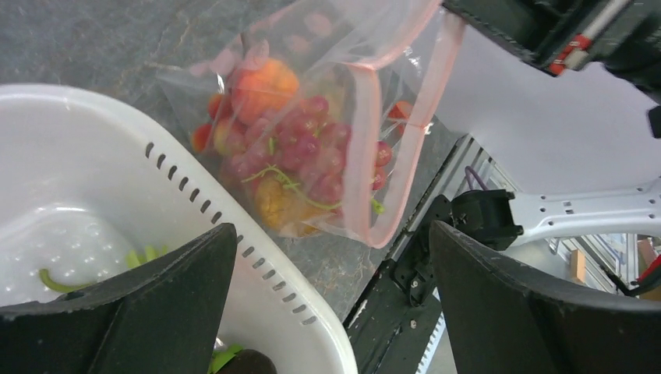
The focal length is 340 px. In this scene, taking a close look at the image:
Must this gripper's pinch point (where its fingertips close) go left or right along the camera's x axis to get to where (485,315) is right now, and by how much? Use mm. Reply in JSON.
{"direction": "right", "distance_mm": 44}

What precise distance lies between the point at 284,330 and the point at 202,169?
0.148m

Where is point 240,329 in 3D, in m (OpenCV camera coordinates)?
(-0.093, 0.137, 0.326)

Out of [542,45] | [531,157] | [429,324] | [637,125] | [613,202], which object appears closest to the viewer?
[542,45]

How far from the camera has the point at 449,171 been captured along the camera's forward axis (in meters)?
0.643

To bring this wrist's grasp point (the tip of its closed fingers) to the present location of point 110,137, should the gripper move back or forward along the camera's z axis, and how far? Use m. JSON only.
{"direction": "forward", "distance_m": 0.099}

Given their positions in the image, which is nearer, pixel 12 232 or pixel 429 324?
pixel 12 232

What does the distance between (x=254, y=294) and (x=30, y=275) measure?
0.201 m

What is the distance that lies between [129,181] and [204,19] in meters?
0.328

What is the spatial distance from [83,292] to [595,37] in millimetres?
231

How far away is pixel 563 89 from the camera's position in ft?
1.914

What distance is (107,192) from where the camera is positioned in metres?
0.311

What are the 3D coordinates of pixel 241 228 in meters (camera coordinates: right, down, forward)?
(-0.070, 0.030, 0.251)

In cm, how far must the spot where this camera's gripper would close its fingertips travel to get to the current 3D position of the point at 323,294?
29.8

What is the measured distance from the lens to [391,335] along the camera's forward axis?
445 mm

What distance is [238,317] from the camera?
0.319 m

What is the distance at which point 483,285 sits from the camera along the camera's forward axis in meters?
0.094

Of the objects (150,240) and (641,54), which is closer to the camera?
(641,54)

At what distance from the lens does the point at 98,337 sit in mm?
62

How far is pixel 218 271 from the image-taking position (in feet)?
0.411

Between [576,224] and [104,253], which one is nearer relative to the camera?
[104,253]

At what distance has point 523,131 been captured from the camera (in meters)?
0.664

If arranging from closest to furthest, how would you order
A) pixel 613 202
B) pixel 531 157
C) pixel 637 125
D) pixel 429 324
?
pixel 613 202 < pixel 429 324 < pixel 637 125 < pixel 531 157

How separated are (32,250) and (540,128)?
77.0cm

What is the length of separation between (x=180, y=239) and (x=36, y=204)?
132mm

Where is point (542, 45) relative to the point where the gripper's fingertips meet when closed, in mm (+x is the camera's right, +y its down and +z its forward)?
(113, -95, 29)

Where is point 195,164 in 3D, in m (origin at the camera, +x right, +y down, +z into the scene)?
(-0.105, -0.017, 0.251)
